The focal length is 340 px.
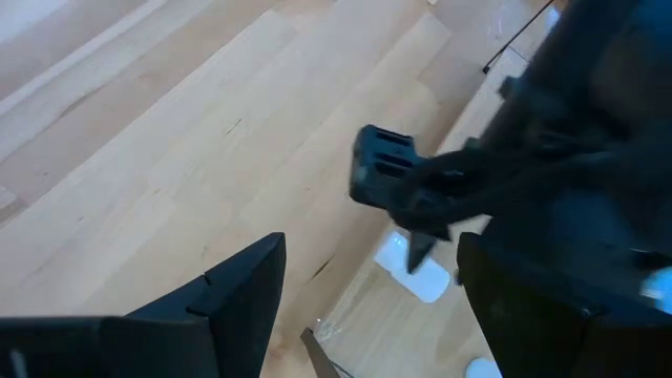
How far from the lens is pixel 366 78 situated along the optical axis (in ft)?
1.340

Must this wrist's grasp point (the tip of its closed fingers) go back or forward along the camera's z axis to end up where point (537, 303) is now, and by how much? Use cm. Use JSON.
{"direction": "back", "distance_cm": 4.3}

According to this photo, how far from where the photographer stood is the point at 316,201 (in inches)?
14.04

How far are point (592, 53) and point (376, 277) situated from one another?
0.230 metres

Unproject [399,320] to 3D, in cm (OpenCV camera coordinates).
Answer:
(5.4, 11.4, 30.0)

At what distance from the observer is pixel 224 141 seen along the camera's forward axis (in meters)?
0.351

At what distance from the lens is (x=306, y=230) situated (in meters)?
0.347

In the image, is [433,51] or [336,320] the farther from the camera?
[433,51]

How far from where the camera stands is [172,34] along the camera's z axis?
368 mm

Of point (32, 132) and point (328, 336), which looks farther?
point (32, 132)

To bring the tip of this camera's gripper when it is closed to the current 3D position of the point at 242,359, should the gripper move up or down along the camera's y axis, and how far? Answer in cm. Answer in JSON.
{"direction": "down", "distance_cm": 1.7}

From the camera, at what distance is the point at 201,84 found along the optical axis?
1.184ft

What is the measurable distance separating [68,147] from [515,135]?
372 mm

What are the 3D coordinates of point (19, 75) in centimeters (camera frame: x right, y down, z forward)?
(-30.6, -11.2, 32.2)

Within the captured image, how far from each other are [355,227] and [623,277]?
0.245m

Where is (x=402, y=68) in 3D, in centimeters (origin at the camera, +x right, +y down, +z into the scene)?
(8.0, -15.4, 42.4)

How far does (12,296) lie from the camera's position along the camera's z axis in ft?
0.913

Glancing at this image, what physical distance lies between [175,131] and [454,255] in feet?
0.993

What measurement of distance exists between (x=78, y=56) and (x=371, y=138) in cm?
33.6

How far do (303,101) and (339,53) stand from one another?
8.1 centimetres

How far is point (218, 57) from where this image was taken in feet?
1.225

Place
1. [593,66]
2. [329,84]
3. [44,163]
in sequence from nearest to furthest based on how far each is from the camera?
[593,66] < [44,163] < [329,84]

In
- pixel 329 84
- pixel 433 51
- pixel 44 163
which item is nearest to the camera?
pixel 44 163

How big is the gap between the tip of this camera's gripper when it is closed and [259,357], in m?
0.045

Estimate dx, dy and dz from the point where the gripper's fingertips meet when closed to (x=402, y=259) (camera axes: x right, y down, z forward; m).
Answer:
(0.044, 0.039, 0.182)

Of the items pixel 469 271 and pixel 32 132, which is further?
pixel 32 132

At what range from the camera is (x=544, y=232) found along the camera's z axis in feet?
0.472
